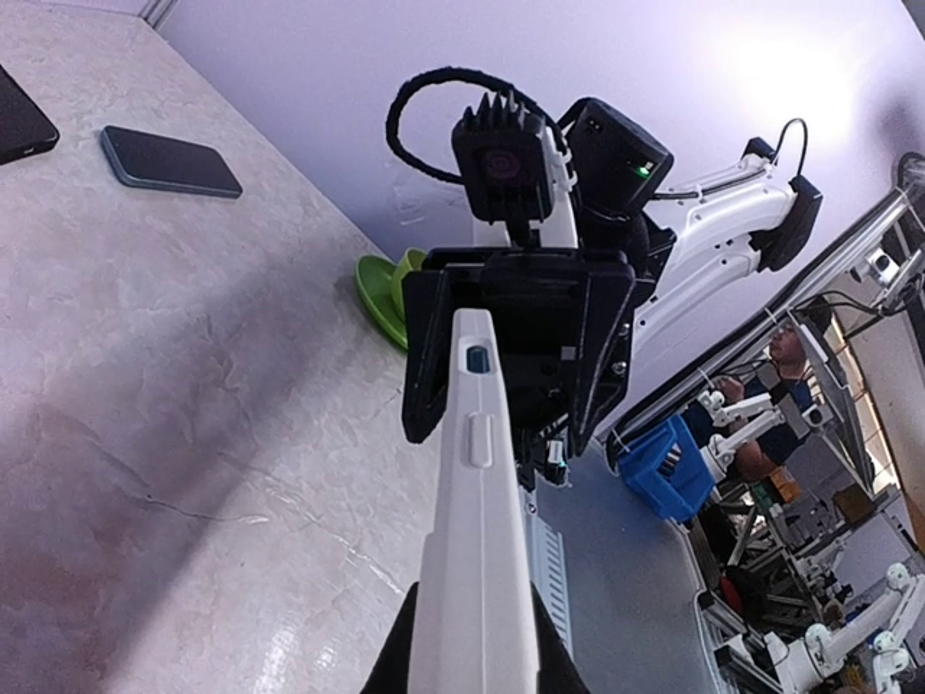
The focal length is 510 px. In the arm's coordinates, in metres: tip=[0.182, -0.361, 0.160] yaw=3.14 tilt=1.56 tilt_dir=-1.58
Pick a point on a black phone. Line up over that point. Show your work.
Black phone: at (146, 159)
Where the gripper would land: below the image
Error right in the image ~ -0.235 m
Error up in the image ~ 0.318 m
Image right, in the arm's axes = (cos(yaw), sin(yaw)) = (cos(3.14), sin(3.14)) = (-1.000, 0.002)
Image up, in the arm's axes = (-sin(yaw), cos(yaw)) = (-0.002, -1.000)
Move = error right * image right + error up * image up = -0.235 * (-1.000, 0.002) + 0.318 * (-0.002, -1.000) = (0.234, -0.318) m
Goal = tip + move = (0.182, -0.361) + (0.234, -0.318) = (0.416, -0.679) m
Distance to move = sqrt(0.234**2 + (-0.318)**2) = 0.395 m
Lined up already (within 0.02 m)? 0.395 >= 0.02, so no
